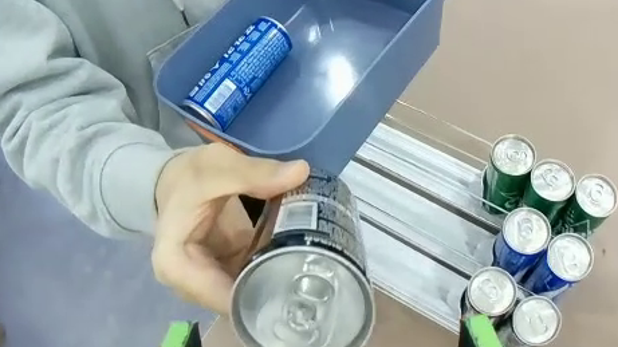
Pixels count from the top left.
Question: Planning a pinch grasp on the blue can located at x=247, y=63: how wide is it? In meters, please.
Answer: 0.050

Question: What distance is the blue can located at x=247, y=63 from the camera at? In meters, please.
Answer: 0.487

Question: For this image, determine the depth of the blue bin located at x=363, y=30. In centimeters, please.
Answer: 54.3

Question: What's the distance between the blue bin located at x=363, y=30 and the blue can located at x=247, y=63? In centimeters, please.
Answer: 14.7

